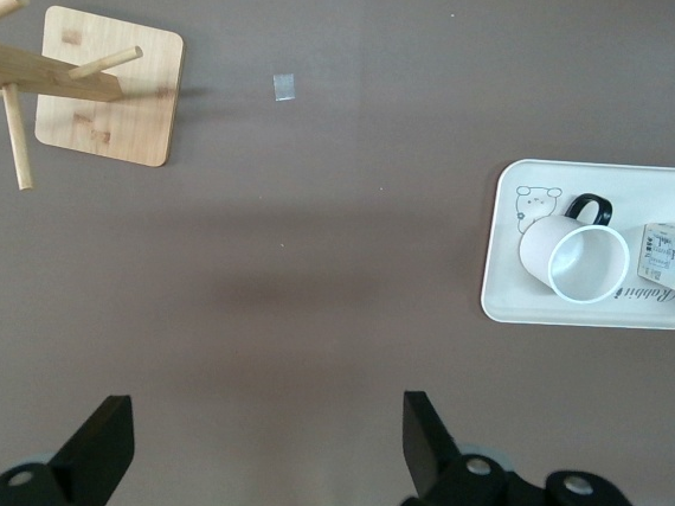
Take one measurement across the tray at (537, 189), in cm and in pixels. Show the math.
Actual size ≈ 22.2 cm
Opposite edges: (577, 325), (584, 163)
Size in pixels = √((584 − 577)² + (325 − 163)²) = 162 px
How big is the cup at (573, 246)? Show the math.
Actual size ≈ 11.5 cm
Opposite edges: (556, 216), (604, 298)
Size in pixels = √((604 − 556)² + (298 − 216)²) = 95 px
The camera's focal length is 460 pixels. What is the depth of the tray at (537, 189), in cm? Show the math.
Distance from the camera = focal length × actual size / size in pixels = 460 × 22.2 / 162 = 63.0 cm
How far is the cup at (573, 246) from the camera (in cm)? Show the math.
Distance from the camera = focal length × actual size / size in pixels = 460 × 11.5 / 95 = 55.7 cm
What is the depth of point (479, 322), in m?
0.630
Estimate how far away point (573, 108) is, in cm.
56.9
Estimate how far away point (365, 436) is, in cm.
66.6
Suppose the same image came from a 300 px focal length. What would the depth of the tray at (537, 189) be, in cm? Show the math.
Distance from the camera = focal length × actual size / size in pixels = 300 × 22.2 / 162 = 41.1 cm
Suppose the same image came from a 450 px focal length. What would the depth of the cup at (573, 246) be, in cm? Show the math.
Distance from the camera = focal length × actual size / size in pixels = 450 × 11.5 / 95 = 54.5 cm
